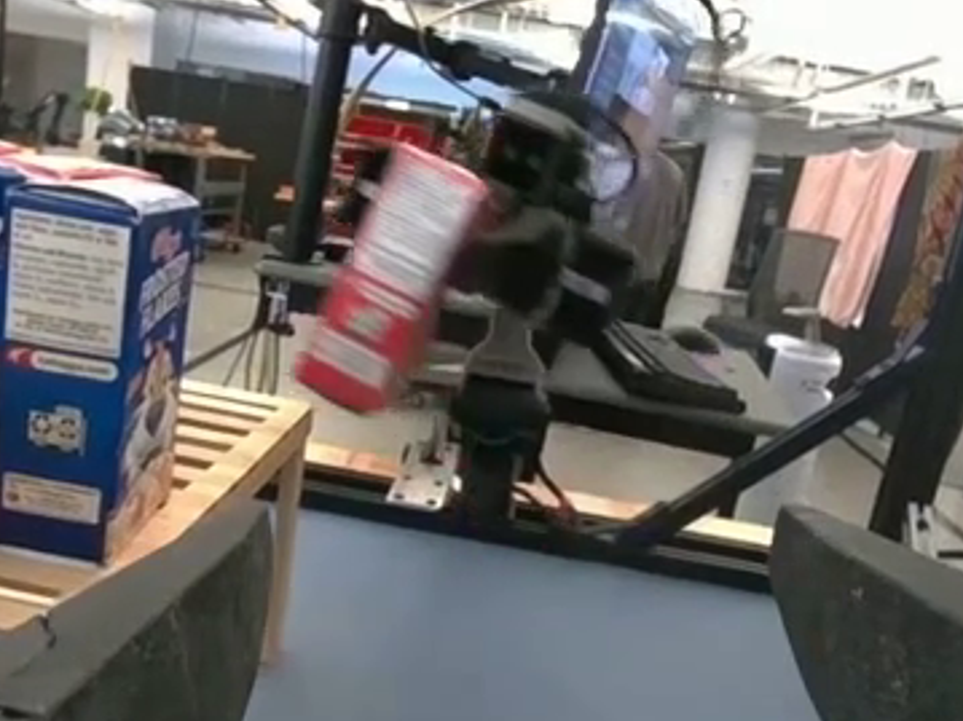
Operator: Which side should I shove the blue cereal box at column 97, row 274 from, left or right, so it slides out of the frame across the closer side edge?
Robot: right
Operator: If the robot turned its wrist camera as little as possible so that the blue cereal box at column 97, row 274 just slipped out of view, would it turn right or left?
Robot: right
